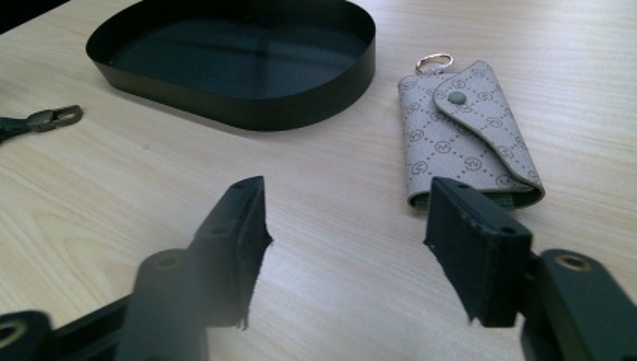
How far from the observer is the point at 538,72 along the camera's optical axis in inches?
9.51

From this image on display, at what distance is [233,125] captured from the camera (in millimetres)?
248

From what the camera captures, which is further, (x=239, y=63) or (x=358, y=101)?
(x=239, y=63)

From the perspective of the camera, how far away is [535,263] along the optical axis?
0.07m

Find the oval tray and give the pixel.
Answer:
(242,98)

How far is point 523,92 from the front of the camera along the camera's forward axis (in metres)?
0.23

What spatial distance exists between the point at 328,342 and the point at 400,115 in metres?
0.16

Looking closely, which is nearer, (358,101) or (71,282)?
(71,282)

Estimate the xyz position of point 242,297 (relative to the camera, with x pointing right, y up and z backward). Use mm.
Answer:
(-18, -27, -76)

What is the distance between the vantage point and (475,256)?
0.240ft

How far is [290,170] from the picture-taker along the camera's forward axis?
0.700 ft

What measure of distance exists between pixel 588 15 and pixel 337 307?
0.32 meters

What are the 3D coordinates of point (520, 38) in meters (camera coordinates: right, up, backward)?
(0.170, 0.119, -0.271)

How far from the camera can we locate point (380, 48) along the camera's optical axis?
29.0 centimetres

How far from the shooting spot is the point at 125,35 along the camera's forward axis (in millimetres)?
361

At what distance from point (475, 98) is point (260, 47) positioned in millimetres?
210

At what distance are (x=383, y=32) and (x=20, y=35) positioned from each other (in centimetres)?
48.0

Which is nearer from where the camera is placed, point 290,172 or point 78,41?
point 290,172

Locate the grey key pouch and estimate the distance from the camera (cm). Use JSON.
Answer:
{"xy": [467, 136], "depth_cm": 18.1}
